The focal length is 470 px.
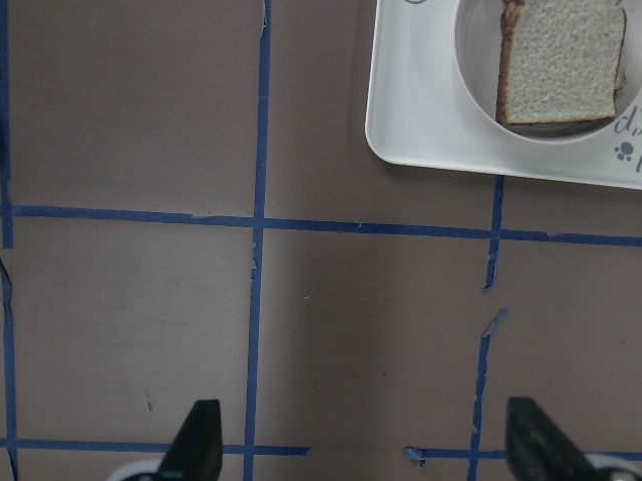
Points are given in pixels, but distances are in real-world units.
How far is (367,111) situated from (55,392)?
1.360 ft

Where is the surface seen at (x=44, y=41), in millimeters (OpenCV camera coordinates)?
(-255, -184, 434)

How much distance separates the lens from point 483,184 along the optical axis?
47.2 cm

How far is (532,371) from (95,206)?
471 millimetres

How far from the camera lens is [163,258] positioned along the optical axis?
460 mm

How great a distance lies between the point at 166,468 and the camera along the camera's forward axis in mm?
112

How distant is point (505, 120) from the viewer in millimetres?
441

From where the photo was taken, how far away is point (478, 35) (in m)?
0.458

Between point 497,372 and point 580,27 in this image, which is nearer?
point 580,27

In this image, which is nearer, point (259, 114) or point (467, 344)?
point (259, 114)

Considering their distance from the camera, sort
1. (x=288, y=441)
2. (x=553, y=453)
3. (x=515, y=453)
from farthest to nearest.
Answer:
(x=288, y=441)
(x=515, y=453)
(x=553, y=453)

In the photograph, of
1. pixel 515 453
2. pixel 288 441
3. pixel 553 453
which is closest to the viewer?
pixel 553 453

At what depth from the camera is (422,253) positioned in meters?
0.473

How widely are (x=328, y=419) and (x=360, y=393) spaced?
44mm

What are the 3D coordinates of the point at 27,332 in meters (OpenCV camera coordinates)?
(-0.288, 0.091, 0.460)

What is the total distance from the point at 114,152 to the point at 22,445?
0.311 metres

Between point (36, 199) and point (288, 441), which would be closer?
point (36, 199)

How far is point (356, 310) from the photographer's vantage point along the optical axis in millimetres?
476

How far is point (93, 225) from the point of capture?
0.453 meters

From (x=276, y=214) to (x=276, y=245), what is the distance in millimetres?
30

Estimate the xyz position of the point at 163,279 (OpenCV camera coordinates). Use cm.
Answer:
(-15.5, 3.8, 46.2)

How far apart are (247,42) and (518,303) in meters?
0.373

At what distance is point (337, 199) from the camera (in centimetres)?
46.4
